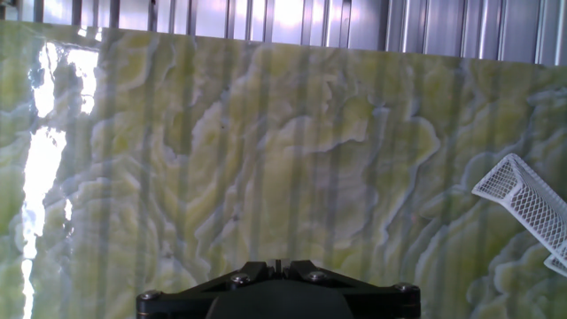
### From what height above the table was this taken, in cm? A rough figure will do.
42 centimeters

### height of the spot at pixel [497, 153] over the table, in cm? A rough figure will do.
0 centimeters

